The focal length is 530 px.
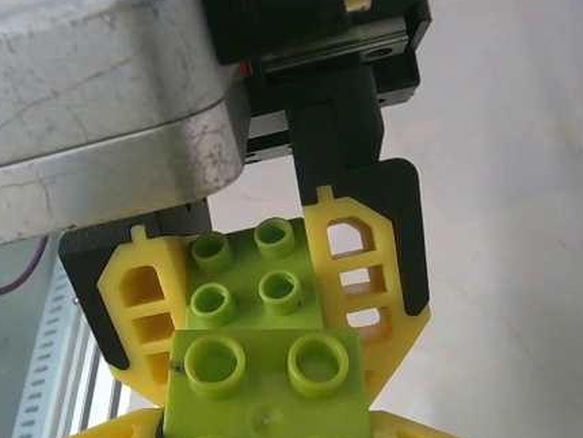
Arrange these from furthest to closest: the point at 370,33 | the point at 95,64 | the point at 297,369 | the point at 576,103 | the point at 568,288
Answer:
the point at 576,103, the point at 568,288, the point at 370,33, the point at 297,369, the point at 95,64

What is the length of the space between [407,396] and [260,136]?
0.570 feet

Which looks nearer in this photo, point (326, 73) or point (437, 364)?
point (326, 73)

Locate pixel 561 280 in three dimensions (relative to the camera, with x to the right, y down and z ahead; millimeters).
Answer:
(122, 28, 245)

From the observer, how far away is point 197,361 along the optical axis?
0.275 ft

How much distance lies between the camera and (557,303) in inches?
9.48

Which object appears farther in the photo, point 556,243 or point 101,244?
point 556,243

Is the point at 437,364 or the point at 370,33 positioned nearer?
the point at 370,33

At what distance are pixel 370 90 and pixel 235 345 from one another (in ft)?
0.211

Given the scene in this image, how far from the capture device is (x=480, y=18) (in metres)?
0.353

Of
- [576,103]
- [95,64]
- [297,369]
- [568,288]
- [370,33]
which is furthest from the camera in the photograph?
[576,103]

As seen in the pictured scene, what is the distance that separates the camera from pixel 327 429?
7.7 centimetres

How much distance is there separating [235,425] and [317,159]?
0.060m

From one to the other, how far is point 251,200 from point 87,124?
0.329 metres

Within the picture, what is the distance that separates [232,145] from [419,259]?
0.073m

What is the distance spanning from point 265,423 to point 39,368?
41.6cm

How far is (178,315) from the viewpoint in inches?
4.87

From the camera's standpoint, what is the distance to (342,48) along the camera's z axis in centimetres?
11.6

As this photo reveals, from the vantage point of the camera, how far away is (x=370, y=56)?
0.398 feet

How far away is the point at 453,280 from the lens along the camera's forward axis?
273mm

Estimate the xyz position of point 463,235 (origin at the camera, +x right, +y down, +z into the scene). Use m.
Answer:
(0.089, 0.009, 0.282)

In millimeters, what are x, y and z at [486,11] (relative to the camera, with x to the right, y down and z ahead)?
(123, -131, 352)

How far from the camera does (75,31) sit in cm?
5.1
